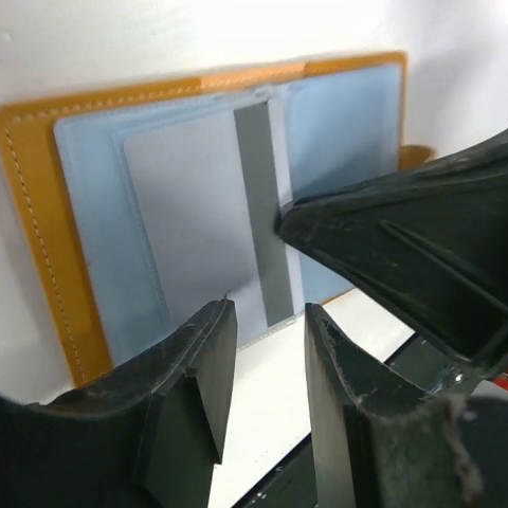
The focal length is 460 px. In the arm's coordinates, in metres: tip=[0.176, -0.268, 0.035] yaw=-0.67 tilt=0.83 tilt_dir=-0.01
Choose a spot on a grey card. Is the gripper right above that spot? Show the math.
Grey card: at (187, 212)
Where the gripper would land: (224, 284)
Gap right in the picture ~ -0.012 m
Gap up in the picture ~ 0.029 m
Picture right, in the arm's axes = (cos(yaw), sin(yaw)) = (cos(-0.67), sin(-0.67)) = (0.784, -0.621)
Picture up, in the arm's axes = (-sin(yaw), cos(yaw)) = (0.621, 0.784)
Move = gap right * picture right + gap up * picture up = -0.012 * (0.784, -0.621) + 0.029 * (0.621, 0.784) = (0.009, 0.030) m
Target = tip + move = (0.176, -0.268) + (0.009, 0.030) = (0.185, -0.238) m
Length of the move = sqrt(0.009**2 + 0.030**2) = 0.031 m
Lined up (within 0.02 m)? 0.031 >= 0.02, so no
